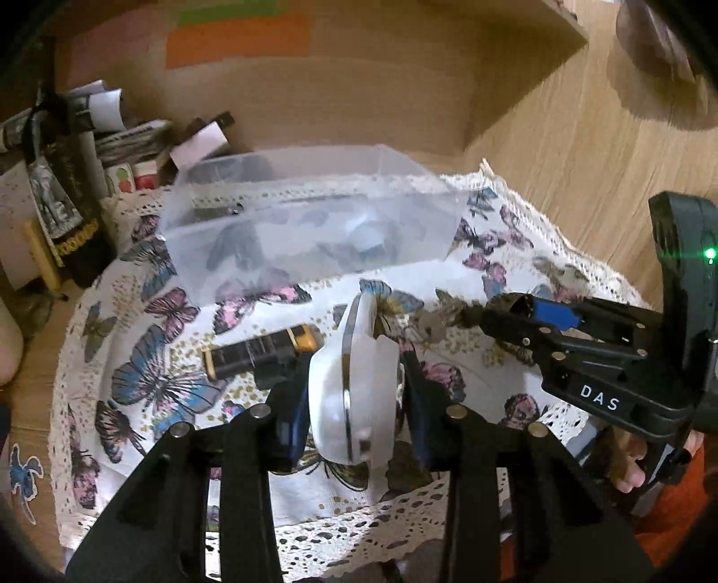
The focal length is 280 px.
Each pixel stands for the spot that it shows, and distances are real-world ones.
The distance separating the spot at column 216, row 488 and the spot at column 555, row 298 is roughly 34.3 cm.
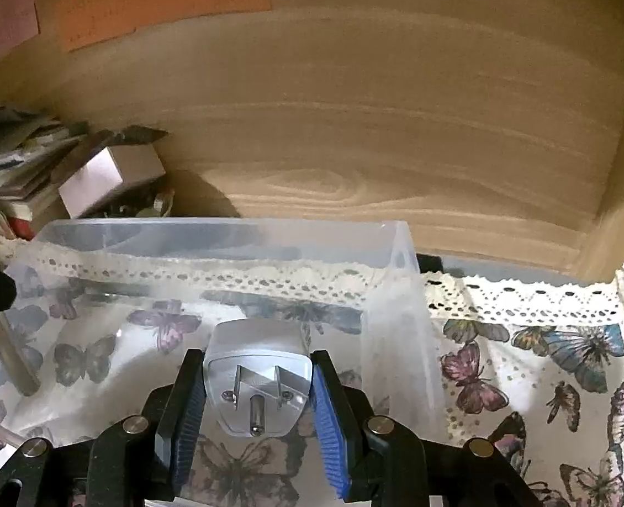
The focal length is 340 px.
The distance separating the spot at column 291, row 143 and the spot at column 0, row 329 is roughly 24.7 cm.
